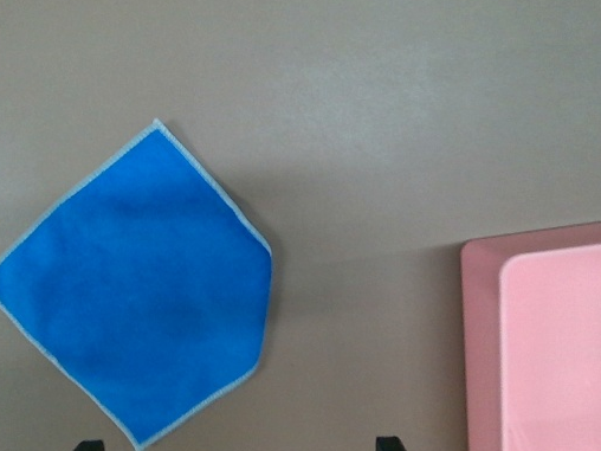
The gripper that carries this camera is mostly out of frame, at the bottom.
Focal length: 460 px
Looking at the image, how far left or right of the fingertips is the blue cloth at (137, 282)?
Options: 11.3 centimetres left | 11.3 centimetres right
11.3 centimetres left

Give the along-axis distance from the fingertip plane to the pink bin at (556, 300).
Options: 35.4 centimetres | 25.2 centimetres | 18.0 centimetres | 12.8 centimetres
25.2 centimetres

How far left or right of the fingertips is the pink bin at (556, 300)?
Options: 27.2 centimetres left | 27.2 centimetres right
27.2 centimetres right

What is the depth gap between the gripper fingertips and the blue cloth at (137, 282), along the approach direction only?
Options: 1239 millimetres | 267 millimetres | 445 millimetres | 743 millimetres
267 millimetres

